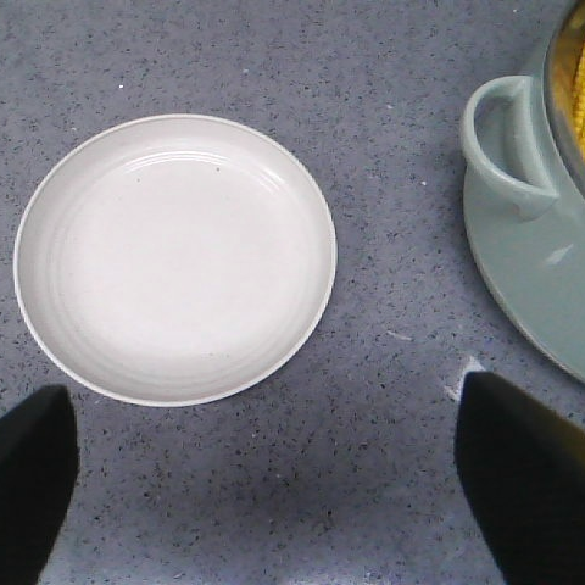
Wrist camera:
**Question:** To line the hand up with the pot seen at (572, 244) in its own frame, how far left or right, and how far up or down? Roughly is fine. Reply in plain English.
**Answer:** Go 6in right and 1in down.

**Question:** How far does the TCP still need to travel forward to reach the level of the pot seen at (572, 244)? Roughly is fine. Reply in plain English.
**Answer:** Approximately 7in.

